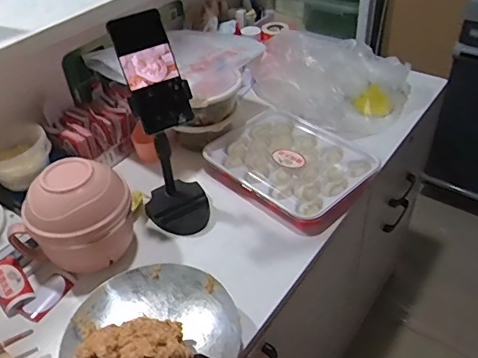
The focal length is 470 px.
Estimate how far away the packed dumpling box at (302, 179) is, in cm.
88.9
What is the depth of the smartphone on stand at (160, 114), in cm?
71.7
